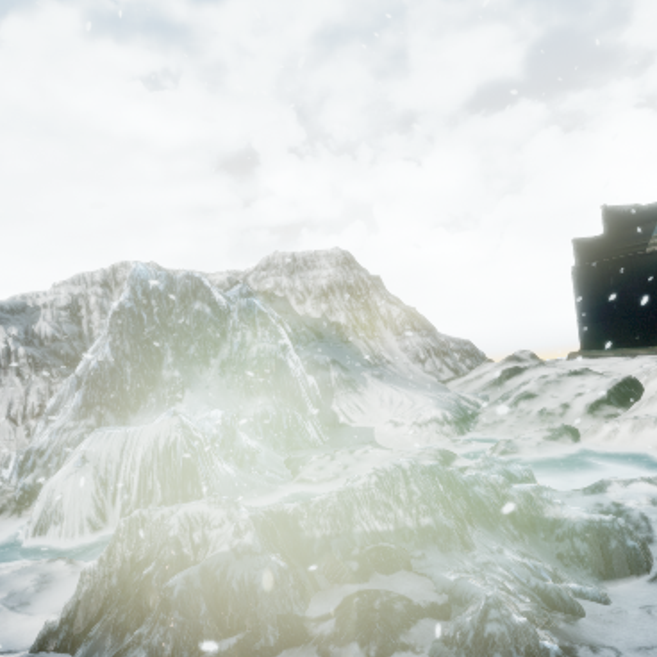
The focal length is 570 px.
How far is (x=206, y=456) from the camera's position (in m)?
9.28

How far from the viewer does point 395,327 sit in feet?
59.7

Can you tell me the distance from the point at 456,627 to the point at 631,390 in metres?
9.55

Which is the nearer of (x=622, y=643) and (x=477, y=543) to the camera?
(x=622, y=643)

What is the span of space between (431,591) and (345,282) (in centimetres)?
1530

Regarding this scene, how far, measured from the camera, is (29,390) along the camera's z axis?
580 inches

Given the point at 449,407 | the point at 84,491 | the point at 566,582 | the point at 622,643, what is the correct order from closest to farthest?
the point at 622,643 < the point at 566,582 < the point at 84,491 < the point at 449,407

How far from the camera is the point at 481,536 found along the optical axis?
15.9ft

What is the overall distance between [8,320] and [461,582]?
16404 mm

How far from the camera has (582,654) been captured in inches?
134

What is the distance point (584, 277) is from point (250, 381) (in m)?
11.1

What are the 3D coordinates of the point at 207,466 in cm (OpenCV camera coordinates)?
(-193, 224, 913)

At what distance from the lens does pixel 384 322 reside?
60.5 ft

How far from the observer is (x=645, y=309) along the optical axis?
53.3 feet

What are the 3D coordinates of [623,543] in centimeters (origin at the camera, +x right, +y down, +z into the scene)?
(260, 190, 488)

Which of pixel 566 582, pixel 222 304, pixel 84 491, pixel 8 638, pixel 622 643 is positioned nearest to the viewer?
pixel 622 643

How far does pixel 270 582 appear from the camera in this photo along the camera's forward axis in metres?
3.92

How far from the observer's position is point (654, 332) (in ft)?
52.7

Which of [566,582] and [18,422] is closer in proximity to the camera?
[566,582]

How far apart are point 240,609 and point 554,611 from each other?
7.38ft

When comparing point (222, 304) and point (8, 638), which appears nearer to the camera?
point (8, 638)

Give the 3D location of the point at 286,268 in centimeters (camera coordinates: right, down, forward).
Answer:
(-143, -201, 1990)

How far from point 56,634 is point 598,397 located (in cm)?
1014
